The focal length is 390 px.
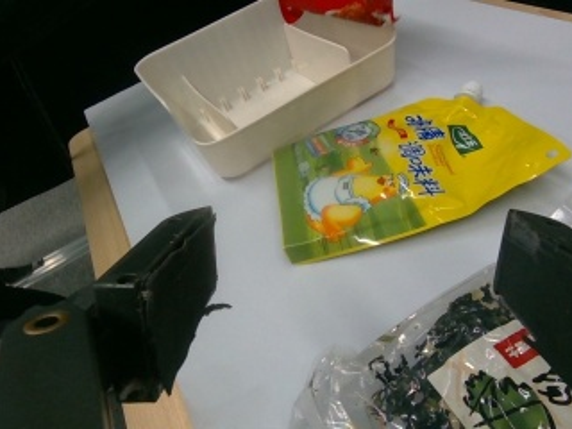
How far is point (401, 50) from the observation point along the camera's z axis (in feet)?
1.455

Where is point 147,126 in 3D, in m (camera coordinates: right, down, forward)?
(-0.170, -0.110, 0.494)

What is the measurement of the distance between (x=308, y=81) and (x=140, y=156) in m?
0.210

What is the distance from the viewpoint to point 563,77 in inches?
13.05

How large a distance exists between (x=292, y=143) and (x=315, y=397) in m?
0.237

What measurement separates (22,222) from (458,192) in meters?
1.798

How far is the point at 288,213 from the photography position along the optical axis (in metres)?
0.299

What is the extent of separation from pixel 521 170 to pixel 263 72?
31.0 cm

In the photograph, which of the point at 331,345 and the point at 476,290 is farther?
the point at 331,345

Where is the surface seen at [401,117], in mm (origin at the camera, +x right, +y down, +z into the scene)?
(104, -87, 341)

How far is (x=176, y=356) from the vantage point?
7.6 centimetres

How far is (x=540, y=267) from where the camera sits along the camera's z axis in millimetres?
75

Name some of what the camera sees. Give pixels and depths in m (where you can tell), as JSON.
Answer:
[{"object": "seaweed bag", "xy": [438, 376], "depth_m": 0.174}, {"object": "cream tray", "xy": [208, 88]}]

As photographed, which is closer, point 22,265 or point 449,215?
point 449,215

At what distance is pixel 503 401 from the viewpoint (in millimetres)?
158

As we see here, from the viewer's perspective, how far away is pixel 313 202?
0.292 meters

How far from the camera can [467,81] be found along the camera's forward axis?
36.8 centimetres

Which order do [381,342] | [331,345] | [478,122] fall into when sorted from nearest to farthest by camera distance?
[381,342], [331,345], [478,122]
